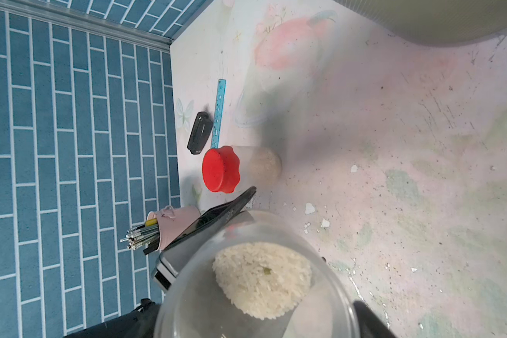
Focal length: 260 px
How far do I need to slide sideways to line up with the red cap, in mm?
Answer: 48 millimeters left
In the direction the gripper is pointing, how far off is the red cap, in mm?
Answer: about 287 millimeters
